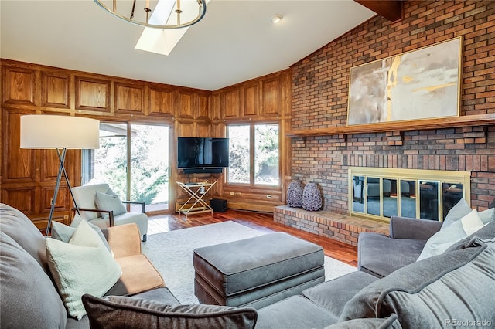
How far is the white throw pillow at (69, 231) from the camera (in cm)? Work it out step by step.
Endpoints: (50, 230), (109, 246)
Actual size ≈ 36.6 cm
Apparent size = √((109 - 50)² + (246 - 230)²) = 61 px
Focal length ≈ 260 px
Distance = focal length · actual size / apparent size = 260 · 36.6 / 61 = 156.0 cm
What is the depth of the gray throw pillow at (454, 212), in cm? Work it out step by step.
Endpoints: (440, 229), (467, 202)
Actual size ≈ 29.5 cm
Apparent size = √((467 - 440)² + (229 - 202)²) = 38 px
Distance = focal length · actual size / apparent size = 260 · 29.5 / 38 = 201.8 cm
